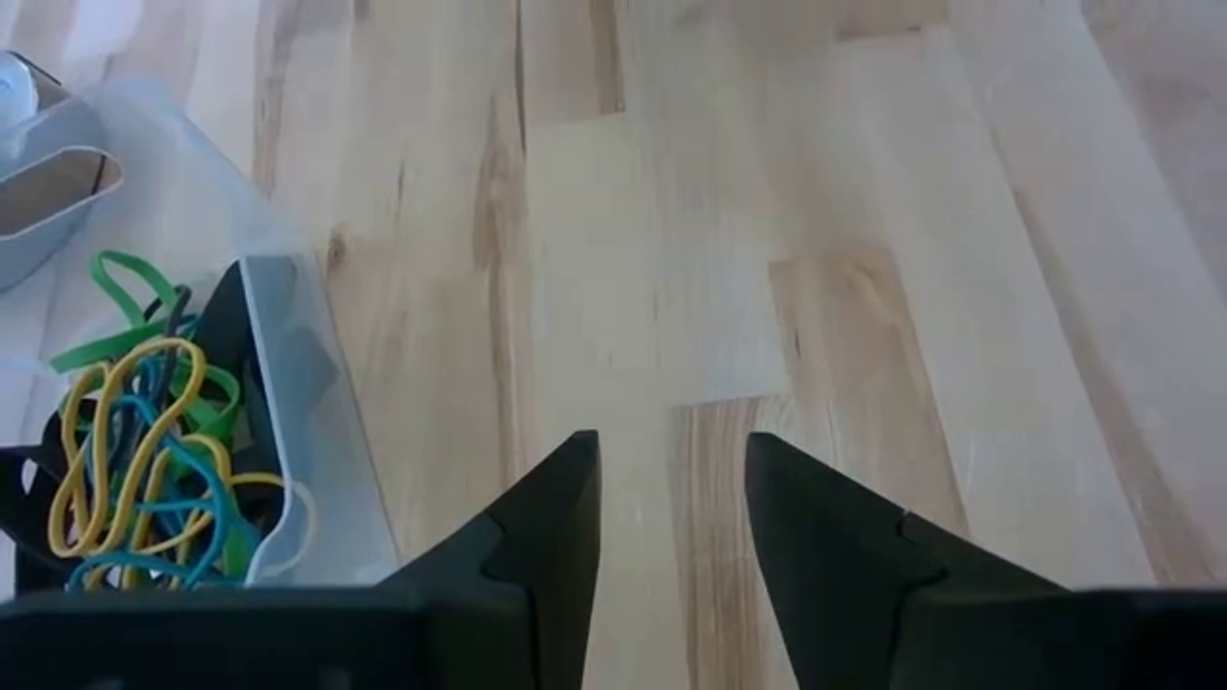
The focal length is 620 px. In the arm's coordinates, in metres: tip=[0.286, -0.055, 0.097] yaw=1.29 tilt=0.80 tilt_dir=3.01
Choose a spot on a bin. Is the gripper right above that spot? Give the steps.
Bin: pixel (315, 414)
Spot straight below the gripper: (698, 538)
Gap right in the picture ≈ -0.142 m
Gap up in the picture ≈ 0.048 m
Picture right, in the arm's axes = (cos(yaw), sin(yaw)) = (cos(1.29), sin(1.29)) = (0.277, 0.961)
Picture up, in the arm's axes = (-sin(yaw), cos(yaw)) = (-0.961, 0.277)
Move = gap right × picture right + gap up × picture up = -0.142 × (0.277, 0.961) + 0.048 × (-0.961, 0.277) = (-0.085, -0.123) m
New position = tip + move = (0.286, -0.055) + (-0.085, -0.123) = (0.201, -0.178) m
Distance to move = √((-0.085)² + (-0.123)²) = 0.150 m
Lined up (within 0.02 m)? 0.150 ≥ 0.02, so no
